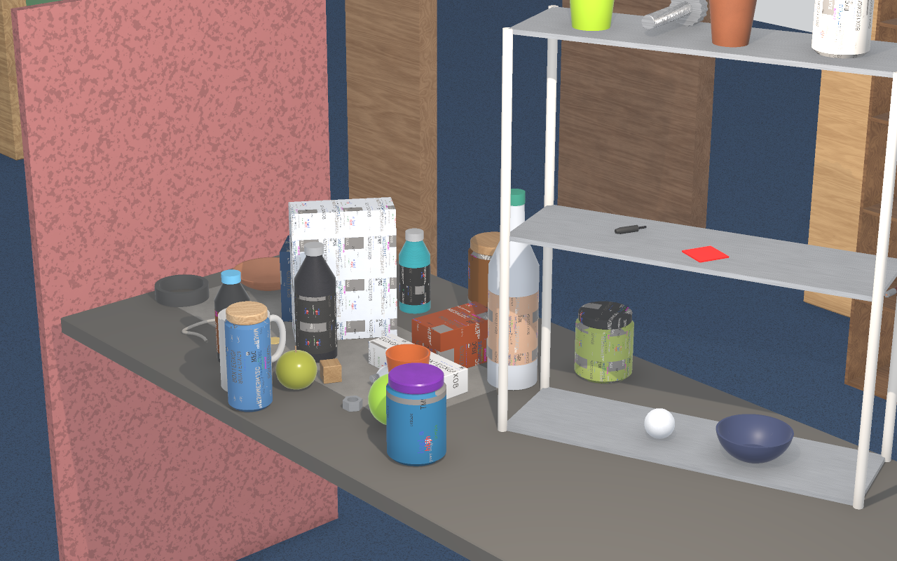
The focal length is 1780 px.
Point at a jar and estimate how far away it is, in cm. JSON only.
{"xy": [416, 414], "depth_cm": 240.5}
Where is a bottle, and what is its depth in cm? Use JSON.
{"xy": [315, 305], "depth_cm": 273.0}
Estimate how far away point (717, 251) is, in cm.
237.6
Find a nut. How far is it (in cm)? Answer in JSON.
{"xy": [352, 403], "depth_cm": 259.8}
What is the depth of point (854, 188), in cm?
444.0
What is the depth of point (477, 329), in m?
2.73
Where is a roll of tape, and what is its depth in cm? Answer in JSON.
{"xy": [181, 296], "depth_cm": 297.4}
